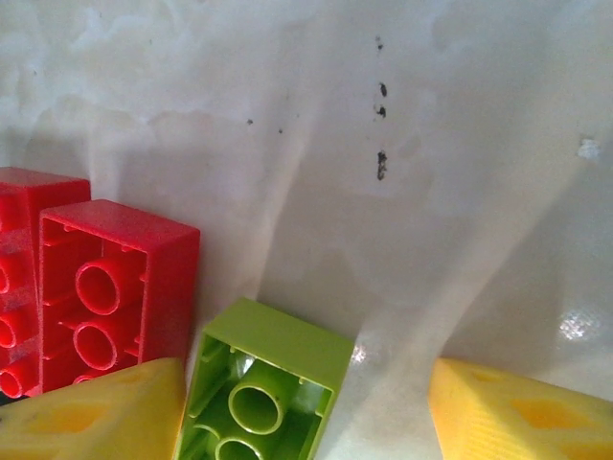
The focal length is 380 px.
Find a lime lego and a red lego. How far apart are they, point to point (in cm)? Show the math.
Lime lego: pixel (268, 379), depth: about 8.9 cm
Red lego: pixel (115, 287), depth: about 9.3 cm
Offset in the image plane: about 4.4 cm
Depth offset = 9.3 - 8.9 = 0.4 cm
Straight-line distance = sqrt(offset in the image plane^2 + depth offset^2) = sqrt(4.4^2 + 0.4^2) = 4.4 cm
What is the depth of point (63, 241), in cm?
9.0
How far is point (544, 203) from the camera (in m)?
0.076
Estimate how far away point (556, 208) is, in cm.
7.6
